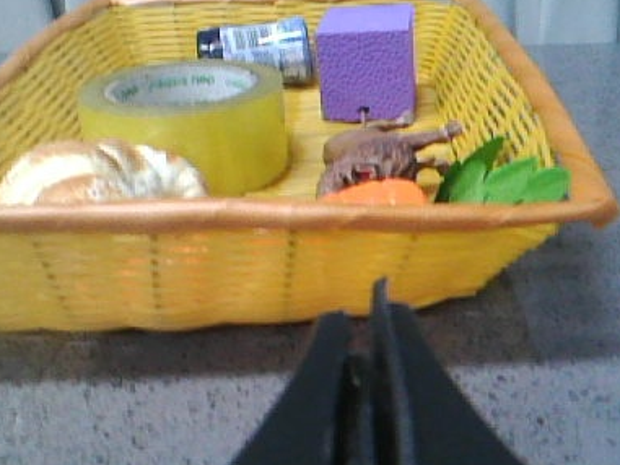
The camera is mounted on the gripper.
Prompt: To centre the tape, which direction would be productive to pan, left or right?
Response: left

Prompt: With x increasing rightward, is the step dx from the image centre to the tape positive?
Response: no

